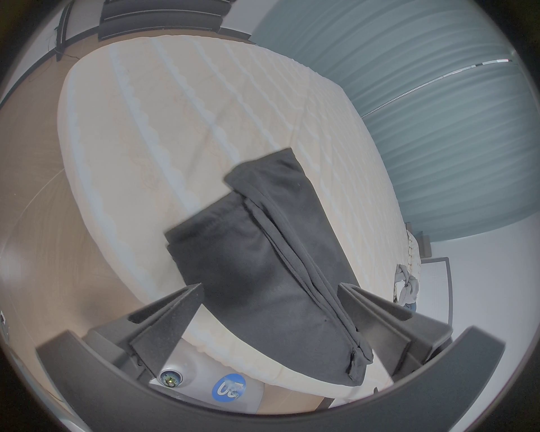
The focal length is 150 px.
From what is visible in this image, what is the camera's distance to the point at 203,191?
0.141 metres

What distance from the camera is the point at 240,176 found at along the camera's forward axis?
169 mm

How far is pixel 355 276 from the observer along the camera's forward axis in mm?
296

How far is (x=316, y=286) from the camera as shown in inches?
7.73

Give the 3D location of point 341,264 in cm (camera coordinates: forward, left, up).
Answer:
(25.5, -14.0, -9.2)

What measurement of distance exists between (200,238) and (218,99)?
0.200 metres

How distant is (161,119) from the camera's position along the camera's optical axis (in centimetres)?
12.3

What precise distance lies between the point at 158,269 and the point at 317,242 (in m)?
0.209

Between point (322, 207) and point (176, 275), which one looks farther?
point (322, 207)

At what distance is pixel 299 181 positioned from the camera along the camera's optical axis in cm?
21.9

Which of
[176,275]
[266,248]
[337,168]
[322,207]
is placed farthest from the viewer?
[337,168]

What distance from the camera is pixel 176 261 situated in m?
0.111

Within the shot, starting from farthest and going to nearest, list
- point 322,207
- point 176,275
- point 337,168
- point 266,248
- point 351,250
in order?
point 337,168 → point 351,250 → point 322,207 → point 266,248 → point 176,275

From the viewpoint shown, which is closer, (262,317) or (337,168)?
(262,317)

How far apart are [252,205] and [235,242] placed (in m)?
0.046

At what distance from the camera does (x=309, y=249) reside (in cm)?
20.8

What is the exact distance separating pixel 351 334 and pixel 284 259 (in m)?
0.260

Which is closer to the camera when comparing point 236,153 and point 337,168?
point 236,153

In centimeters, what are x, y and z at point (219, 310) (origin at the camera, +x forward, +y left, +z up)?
(11.9, 4.7, -8.9)

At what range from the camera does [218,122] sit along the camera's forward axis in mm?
167

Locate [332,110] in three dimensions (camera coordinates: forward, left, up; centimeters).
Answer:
(46.5, -24.9, 41.4)

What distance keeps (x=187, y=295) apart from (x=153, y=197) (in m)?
0.096

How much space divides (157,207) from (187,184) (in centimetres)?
3.7
